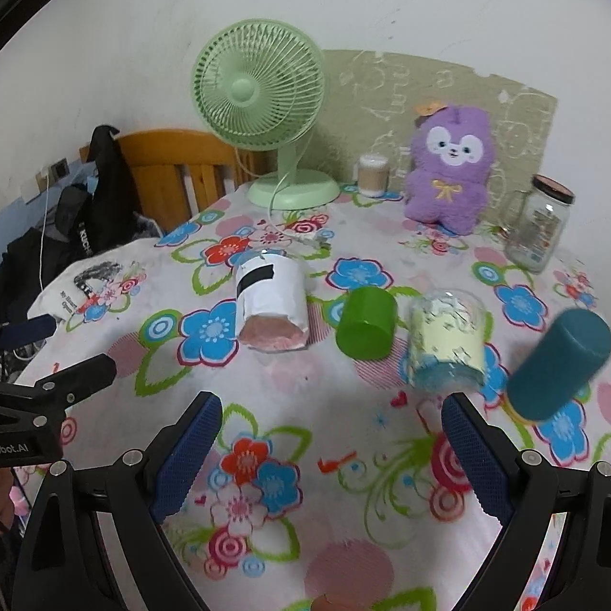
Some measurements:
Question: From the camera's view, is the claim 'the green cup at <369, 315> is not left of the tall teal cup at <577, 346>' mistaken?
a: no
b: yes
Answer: b

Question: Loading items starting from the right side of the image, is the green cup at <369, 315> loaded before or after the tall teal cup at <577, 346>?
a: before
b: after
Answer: b

